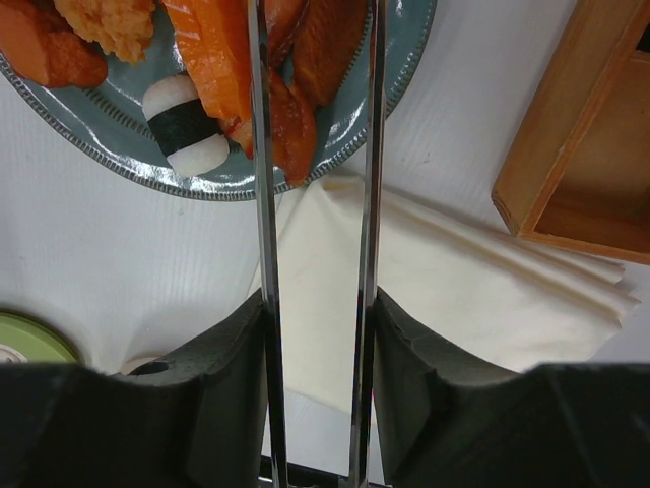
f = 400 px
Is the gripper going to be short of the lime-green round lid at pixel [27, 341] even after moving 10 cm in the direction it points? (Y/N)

N

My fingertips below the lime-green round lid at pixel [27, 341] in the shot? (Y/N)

N

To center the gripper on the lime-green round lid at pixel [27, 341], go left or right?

left

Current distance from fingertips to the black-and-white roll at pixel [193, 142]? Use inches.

around 4.0 in

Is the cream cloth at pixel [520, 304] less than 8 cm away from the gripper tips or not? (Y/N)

N

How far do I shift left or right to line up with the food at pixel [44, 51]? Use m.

left by 0.122 m

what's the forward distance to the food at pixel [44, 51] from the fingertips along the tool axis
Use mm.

around 95 mm

